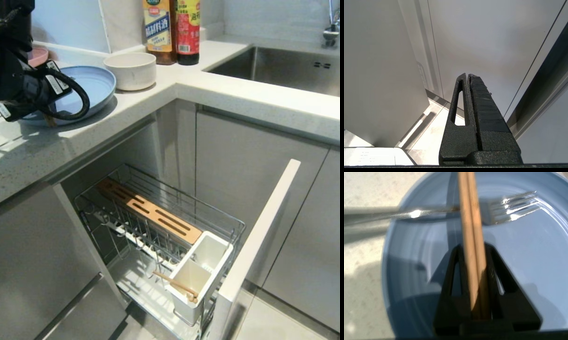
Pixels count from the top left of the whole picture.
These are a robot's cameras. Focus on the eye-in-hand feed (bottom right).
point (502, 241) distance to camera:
0.15 metres
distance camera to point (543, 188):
0.16 metres
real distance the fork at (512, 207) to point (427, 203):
0.09 metres
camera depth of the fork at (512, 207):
0.15 metres
